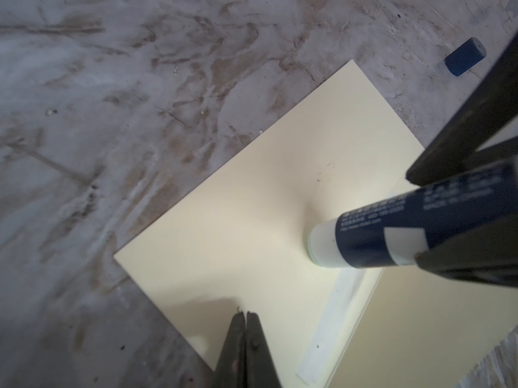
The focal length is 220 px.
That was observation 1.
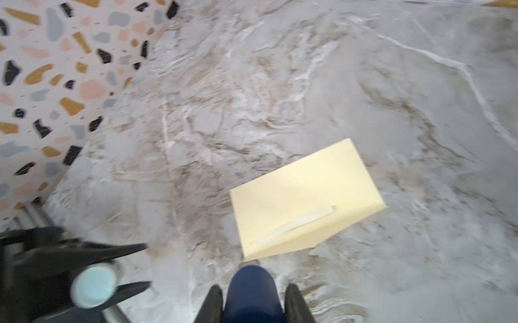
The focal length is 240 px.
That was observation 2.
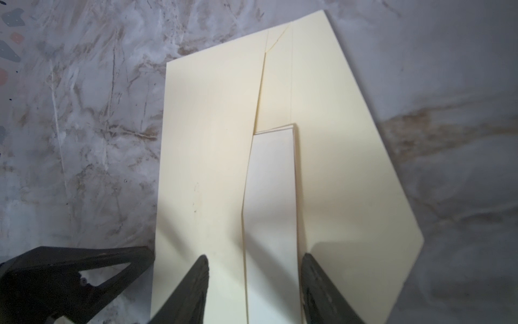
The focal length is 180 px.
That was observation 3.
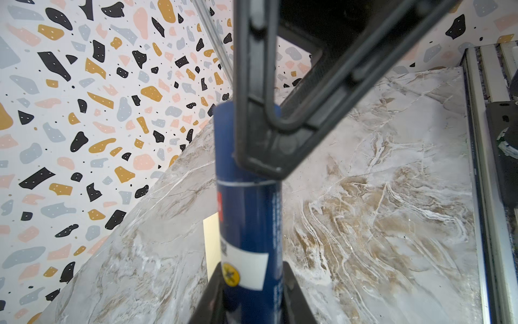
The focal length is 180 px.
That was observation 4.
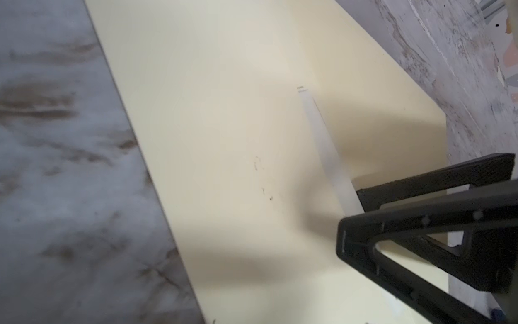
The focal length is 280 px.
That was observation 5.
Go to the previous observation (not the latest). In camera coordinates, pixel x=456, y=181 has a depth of 11 inches.
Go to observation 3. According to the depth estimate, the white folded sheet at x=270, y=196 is 4 inches from the camera.
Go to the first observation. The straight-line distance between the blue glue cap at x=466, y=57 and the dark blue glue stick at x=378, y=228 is 12 inches.
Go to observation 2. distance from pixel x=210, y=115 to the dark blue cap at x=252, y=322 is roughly 19 inches
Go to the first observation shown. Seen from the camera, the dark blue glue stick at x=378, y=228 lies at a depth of 3 inches.
